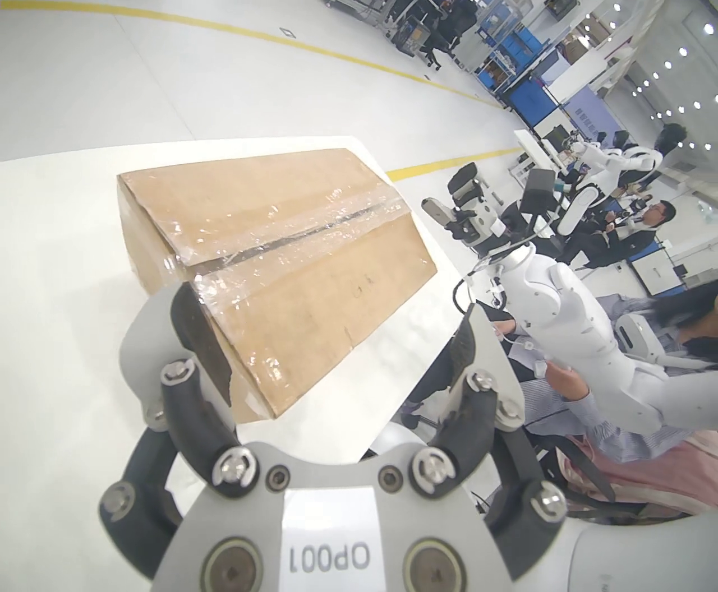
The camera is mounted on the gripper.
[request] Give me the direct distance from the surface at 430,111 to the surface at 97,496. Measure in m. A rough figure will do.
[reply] 4.4
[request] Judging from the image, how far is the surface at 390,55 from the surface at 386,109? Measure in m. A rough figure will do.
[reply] 1.8
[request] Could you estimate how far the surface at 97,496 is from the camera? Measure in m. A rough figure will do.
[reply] 0.2
